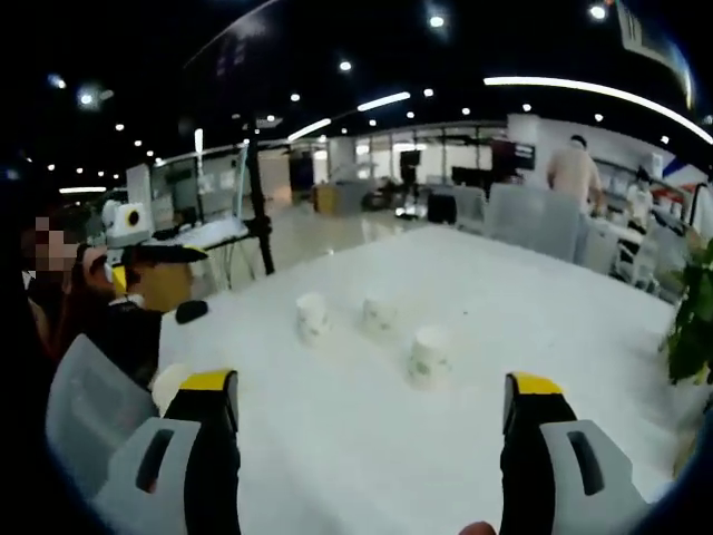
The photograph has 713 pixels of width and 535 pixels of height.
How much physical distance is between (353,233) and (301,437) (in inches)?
156.25

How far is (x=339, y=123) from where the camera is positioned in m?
5.113

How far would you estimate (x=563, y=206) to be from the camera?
70.8cm

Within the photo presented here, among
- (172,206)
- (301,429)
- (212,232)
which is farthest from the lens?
(172,206)

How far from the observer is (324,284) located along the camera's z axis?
60.5 cm

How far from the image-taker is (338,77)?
9.857 ft

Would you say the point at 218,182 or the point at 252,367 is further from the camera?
the point at 218,182

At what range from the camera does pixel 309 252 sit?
3.338 metres

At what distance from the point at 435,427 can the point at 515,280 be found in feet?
1.680

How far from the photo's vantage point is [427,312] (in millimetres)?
473

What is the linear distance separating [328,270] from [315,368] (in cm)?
38.1

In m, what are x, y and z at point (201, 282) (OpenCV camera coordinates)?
(-1.600, 0.109, 1.842)

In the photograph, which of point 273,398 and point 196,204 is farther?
point 196,204

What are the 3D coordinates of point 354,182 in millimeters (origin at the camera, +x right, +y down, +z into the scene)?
(-328, -2063, 5221)

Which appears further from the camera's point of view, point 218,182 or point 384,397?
point 218,182

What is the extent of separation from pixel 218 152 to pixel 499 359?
6549mm

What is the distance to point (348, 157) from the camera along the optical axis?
548.2cm

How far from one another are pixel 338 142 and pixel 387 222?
8.504 ft

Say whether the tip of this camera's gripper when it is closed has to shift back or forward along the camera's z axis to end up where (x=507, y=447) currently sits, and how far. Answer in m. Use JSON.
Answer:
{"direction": "back", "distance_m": 0.072}

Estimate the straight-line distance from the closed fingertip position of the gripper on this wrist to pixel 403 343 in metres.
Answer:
0.275

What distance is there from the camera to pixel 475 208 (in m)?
1.864

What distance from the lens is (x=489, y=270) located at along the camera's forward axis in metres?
0.651

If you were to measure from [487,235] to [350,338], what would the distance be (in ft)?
2.768

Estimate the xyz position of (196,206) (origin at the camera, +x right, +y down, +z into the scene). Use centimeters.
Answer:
(-441.4, -164.9, 471.7)

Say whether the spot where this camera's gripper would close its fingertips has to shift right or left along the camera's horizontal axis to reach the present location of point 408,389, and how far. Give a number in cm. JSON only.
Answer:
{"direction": "right", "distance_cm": 4.4}

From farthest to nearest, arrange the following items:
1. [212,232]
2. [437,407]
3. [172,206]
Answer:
[172,206]
[212,232]
[437,407]

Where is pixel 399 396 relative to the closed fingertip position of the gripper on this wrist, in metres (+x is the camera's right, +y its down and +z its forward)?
(0.030, 0.115, 0.161)
